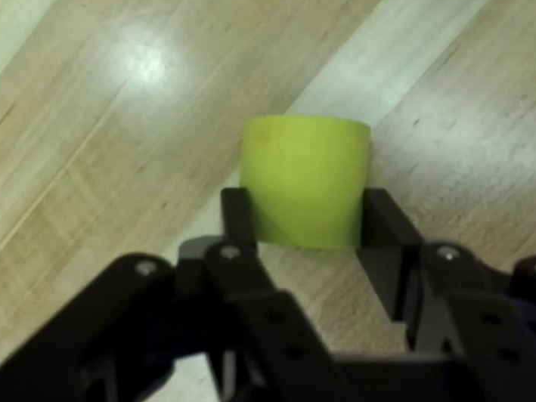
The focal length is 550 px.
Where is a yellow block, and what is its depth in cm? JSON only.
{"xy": [306, 150], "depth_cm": 15.3}
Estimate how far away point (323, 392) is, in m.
0.075
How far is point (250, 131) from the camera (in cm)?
16.4
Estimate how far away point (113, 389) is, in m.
0.100
